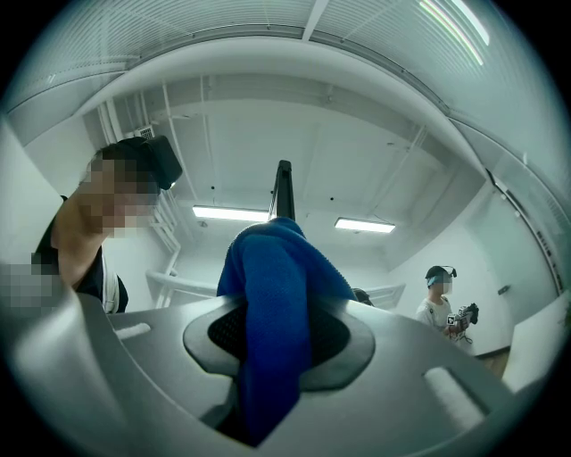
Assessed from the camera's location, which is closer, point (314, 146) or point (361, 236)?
point (314, 146)

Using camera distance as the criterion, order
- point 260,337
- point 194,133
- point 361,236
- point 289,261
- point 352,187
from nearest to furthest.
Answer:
point 260,337, point 289,261, point 194,133, point 352,187, point 361,236

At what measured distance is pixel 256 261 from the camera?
0.285 ft

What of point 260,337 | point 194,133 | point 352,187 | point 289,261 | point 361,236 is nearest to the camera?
point 260,337

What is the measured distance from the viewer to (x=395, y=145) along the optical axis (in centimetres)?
139.7

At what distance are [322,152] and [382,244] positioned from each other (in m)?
2.82

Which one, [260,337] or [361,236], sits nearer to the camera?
[260,337]

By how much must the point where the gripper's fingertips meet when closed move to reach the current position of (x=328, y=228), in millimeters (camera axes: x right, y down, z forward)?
(922, 31, 2552)

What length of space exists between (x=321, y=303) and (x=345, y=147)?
1.98 m

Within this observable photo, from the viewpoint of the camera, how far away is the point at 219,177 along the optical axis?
1858mm

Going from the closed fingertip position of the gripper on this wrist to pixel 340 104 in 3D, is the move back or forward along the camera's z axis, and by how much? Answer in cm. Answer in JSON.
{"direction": "forward", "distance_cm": 102.5}

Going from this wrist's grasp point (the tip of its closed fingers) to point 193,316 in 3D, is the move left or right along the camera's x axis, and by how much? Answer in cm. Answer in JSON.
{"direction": "left", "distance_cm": 3.9}

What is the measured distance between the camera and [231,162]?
1.70 metres

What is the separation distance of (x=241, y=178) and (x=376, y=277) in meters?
3.32

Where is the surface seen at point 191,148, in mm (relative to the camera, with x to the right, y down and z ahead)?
(-1272, -1049, 1489)

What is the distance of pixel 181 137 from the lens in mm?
1342

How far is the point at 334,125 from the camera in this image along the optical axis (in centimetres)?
134.1

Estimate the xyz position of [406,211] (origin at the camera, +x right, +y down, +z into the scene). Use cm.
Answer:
(263.6, -27.7, 229.9)

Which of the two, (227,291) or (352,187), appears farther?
(352,187)

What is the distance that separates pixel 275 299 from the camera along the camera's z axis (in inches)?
2.84

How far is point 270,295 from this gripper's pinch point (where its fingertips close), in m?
0.04

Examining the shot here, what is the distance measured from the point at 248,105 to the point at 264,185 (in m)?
1.09

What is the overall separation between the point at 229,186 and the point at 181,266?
177.6 centimetres

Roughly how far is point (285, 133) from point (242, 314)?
180.8 centimetres

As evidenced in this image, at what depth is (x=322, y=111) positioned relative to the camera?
48.06 inches

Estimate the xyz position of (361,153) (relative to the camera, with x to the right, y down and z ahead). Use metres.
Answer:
(1.072, -0.988, 1.571)

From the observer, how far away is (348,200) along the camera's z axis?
85.70 inches
